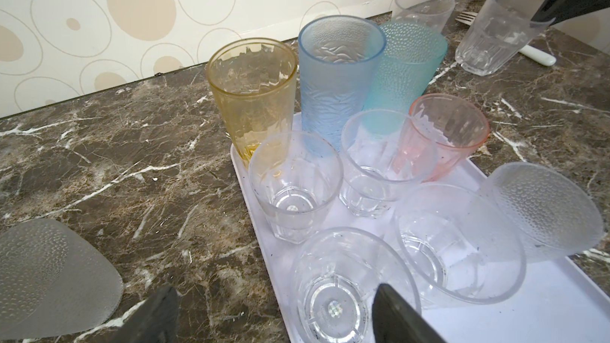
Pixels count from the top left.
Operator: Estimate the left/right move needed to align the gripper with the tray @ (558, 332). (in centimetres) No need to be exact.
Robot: 25 to the right
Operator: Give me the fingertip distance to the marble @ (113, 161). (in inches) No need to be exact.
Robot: 14
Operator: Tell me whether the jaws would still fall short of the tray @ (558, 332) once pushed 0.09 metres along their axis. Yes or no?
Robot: No.
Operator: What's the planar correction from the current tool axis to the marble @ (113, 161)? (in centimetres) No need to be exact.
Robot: 23 to the left / 8 down
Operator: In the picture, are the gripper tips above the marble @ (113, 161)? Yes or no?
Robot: No.
